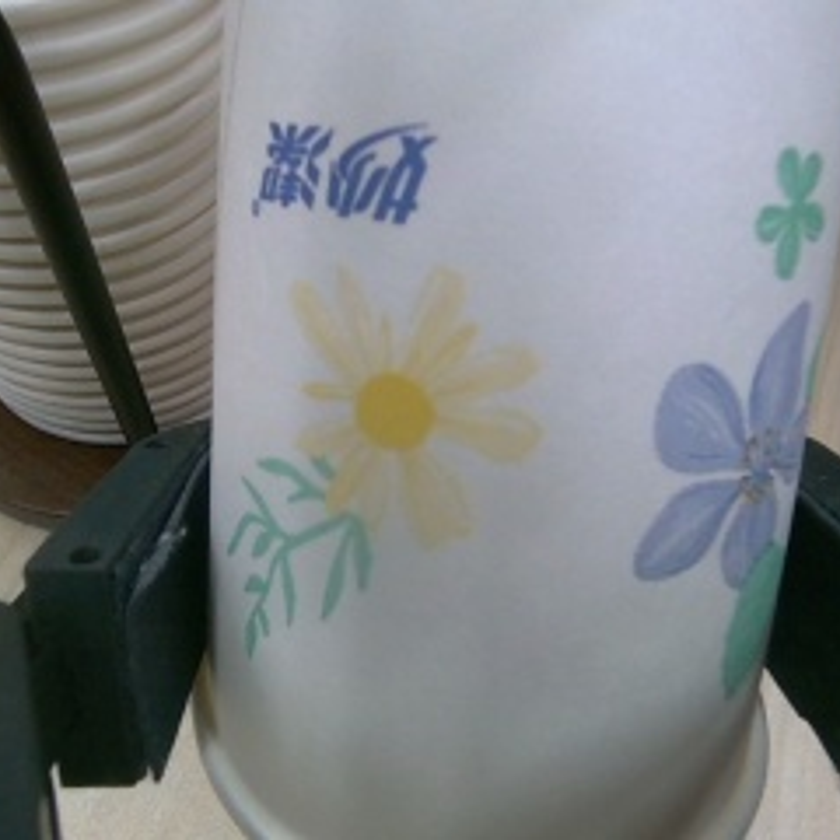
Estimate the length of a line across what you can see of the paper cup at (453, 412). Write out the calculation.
True span ≈ 4.8 cm
Edge pixels: (214, 402), (801, 428)
Span in the image = √((801 - 214)² + (428 - 402)²) = 588 px
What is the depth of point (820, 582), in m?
0.067
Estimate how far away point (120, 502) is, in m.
0.072
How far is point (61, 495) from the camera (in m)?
0.164
